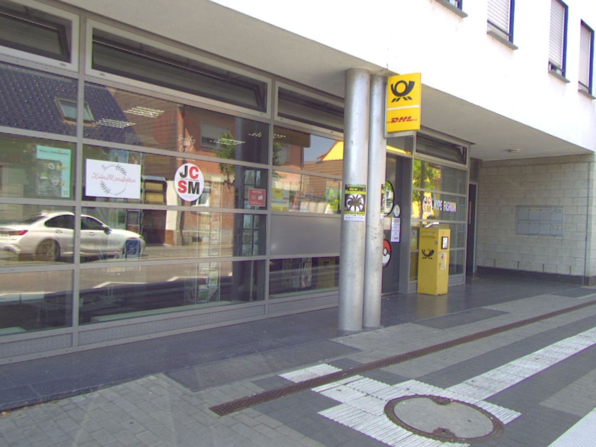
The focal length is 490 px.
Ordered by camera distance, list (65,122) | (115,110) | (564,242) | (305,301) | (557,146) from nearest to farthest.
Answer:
1. (305,301)
2. (115,110)
3. (65,122)
4. (557,146)
5. (564,242)

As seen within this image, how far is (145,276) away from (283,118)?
14.0ft

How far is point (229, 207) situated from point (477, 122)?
17.9ft

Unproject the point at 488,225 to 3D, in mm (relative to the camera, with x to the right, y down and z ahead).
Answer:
(5234, 53, 13806)

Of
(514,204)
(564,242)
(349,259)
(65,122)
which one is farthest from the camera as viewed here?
(514,204)

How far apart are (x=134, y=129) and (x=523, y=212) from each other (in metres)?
9.77

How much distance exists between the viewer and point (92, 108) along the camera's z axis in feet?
23.9

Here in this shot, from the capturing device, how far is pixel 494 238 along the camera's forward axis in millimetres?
13435

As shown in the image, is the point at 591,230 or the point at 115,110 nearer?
the point at 115,110

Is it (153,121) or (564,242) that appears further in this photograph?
(564,242)

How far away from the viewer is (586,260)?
11.9 meters

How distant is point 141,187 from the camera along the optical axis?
4.90 meters

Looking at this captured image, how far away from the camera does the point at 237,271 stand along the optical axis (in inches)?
280

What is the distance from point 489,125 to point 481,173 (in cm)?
486

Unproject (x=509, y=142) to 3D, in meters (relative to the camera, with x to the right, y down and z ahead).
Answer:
(4.57, -1.69, 10.92)

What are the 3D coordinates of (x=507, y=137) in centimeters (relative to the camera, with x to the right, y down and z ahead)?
(426, -170, 1029)

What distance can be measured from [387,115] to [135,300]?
4.44 m

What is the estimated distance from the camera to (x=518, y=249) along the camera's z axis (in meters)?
13.0

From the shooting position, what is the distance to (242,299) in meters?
7.14

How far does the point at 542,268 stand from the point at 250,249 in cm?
877

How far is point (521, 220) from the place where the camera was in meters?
13.0

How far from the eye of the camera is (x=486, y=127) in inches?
370

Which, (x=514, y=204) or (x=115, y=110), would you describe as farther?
(x=514, y=204)
